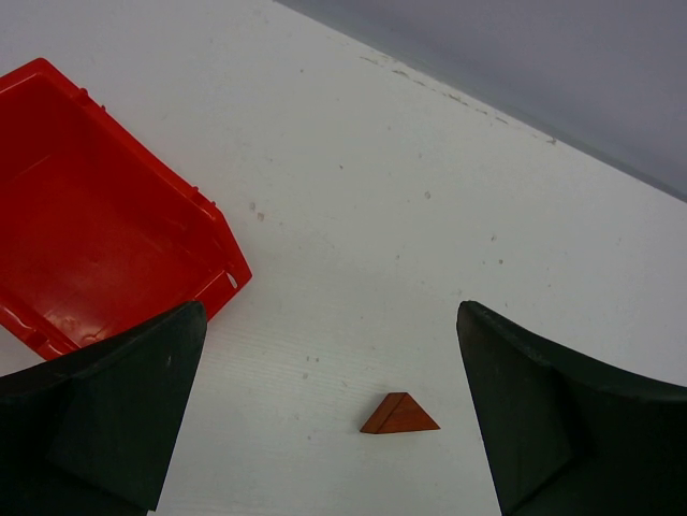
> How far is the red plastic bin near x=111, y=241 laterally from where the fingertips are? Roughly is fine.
left by 17 centimeters
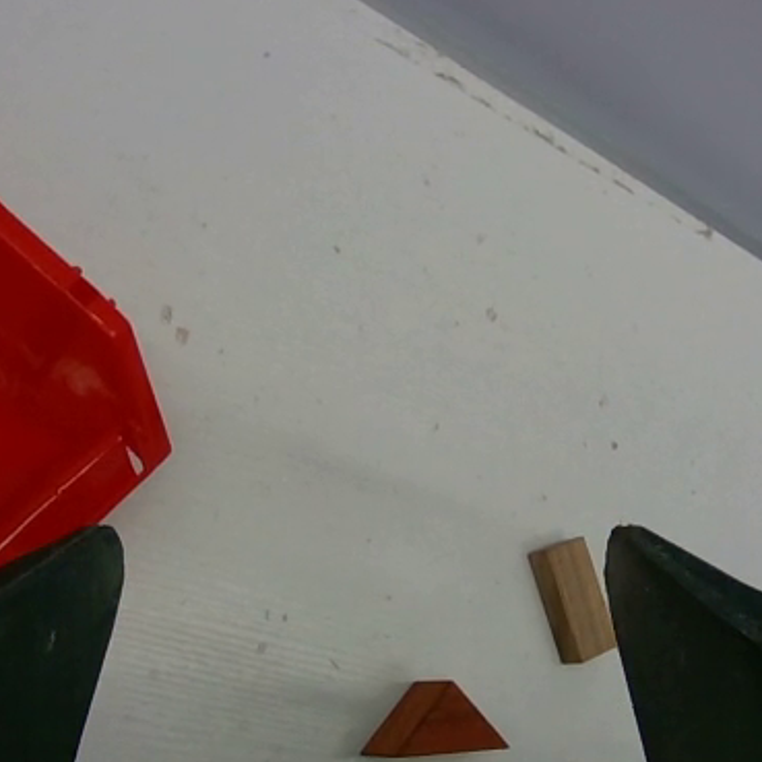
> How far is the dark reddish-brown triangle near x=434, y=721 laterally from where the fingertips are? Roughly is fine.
right by 2 centimeters
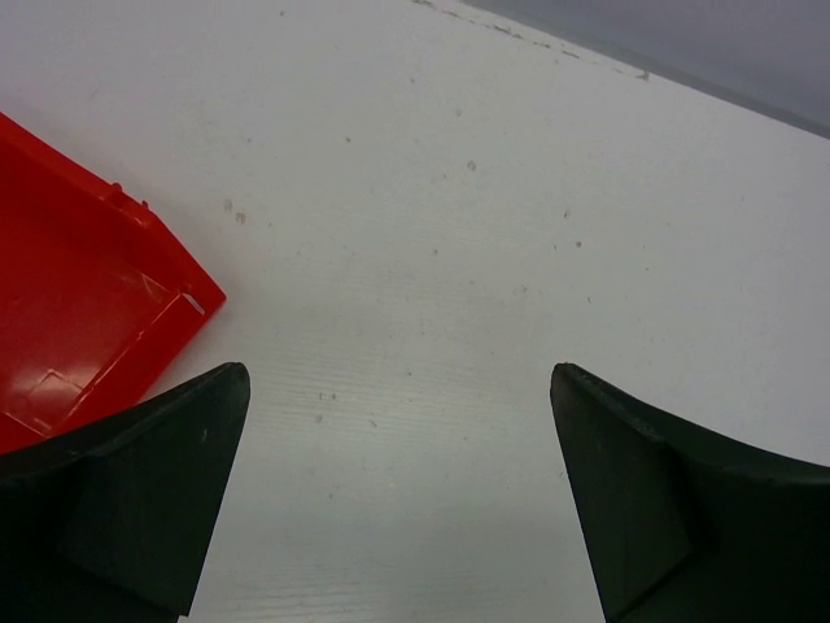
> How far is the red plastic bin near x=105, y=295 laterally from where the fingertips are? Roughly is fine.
left by 17 centimeters
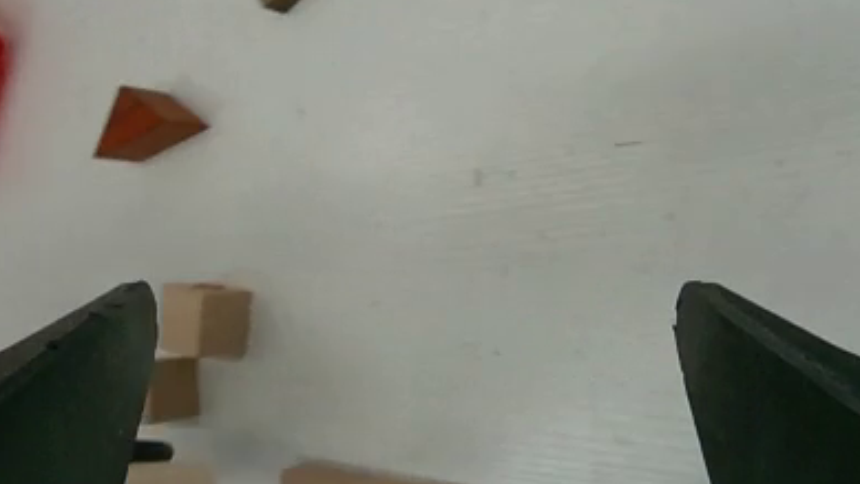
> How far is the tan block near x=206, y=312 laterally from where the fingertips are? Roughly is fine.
left by 10 centimeters
